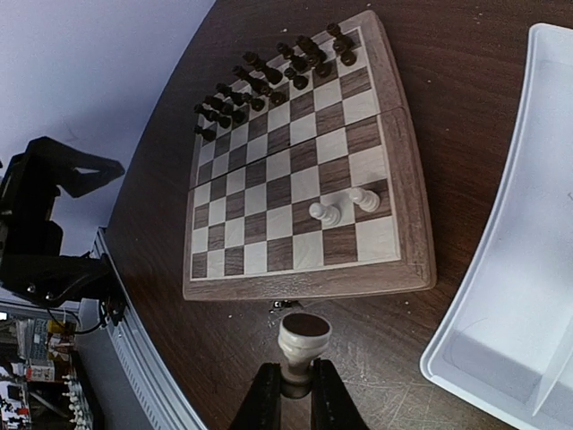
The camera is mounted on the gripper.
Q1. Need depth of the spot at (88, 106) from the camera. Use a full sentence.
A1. Relative to the camera, the spot at (88, 106) sits at a depth of 57.7 centimeters.

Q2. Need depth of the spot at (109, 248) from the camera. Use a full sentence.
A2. Relative to the camera, the spot at (109, 248) sits at a depth of 62.7 centimeters.

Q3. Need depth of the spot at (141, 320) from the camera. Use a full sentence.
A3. Relative to the camera, the spot at (141, 320) sits at a depth of 45.8 centimeters.

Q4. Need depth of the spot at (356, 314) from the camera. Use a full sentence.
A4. Relative to the camera, the spot at (356, 314) sits at a depth of 23.9 centimeters.

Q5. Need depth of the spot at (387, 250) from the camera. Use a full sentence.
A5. Relative to the camera, the spot at (387, 250) sits at a depth of 21.1 centimeters.

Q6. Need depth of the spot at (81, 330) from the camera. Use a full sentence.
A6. Relative to the camera, the spot at (81, 330) sits at a depth of 67.5 centimeters.

